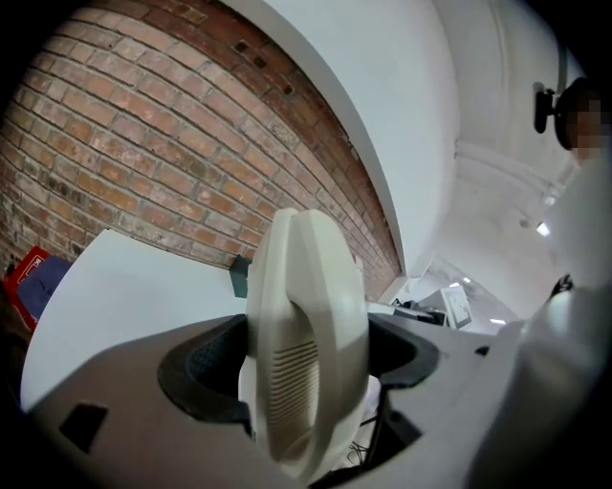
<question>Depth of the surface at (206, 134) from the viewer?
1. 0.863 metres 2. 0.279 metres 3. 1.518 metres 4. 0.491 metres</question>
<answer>2</answer>
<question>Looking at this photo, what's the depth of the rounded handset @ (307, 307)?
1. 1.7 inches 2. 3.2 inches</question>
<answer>2</answer>
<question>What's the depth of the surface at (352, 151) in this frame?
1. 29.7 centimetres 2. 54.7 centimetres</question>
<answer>2</answer>
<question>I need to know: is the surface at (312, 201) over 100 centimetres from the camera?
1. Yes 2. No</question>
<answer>2</answer>
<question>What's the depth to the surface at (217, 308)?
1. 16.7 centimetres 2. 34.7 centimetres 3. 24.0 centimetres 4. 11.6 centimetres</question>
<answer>2</answer>
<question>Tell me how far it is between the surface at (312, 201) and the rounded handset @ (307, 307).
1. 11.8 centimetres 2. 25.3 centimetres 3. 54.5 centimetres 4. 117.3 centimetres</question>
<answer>3</answer>
